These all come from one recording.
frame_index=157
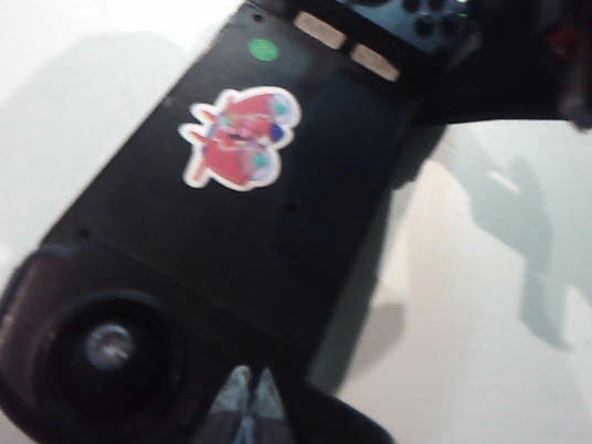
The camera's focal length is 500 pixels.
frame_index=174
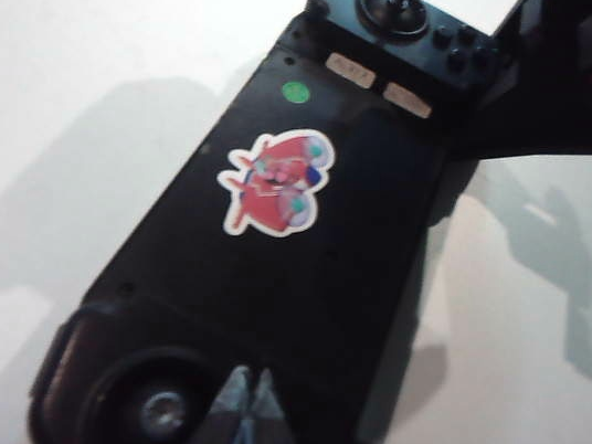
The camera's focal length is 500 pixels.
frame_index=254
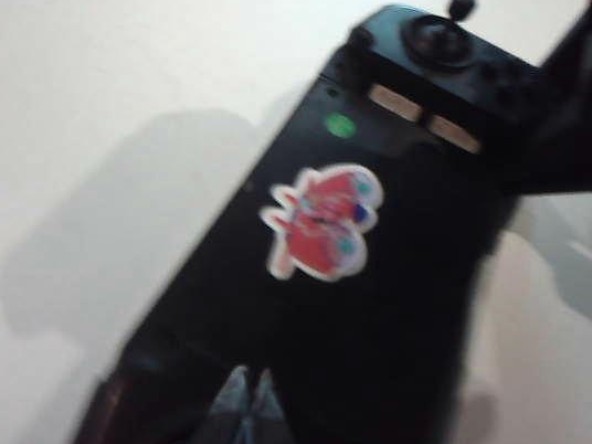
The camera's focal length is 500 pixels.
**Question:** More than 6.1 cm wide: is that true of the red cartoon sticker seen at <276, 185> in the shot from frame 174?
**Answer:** no

